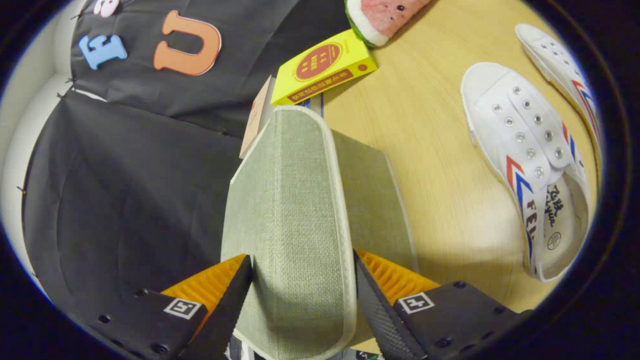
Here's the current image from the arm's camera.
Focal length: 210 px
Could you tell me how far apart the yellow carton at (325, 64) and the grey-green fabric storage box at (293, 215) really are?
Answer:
0.407 meters
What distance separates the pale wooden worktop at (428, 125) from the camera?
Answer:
0.250 meters
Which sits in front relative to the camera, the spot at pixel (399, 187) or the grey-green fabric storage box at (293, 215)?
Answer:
the grey-green fabric storage box at (293, 215)
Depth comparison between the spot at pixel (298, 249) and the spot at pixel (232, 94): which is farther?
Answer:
the spot at pixel (232, 94)
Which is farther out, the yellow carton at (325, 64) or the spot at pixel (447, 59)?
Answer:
the yellow carton at (325, 64)
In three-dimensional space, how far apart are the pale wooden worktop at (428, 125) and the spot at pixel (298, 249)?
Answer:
0.249 meters
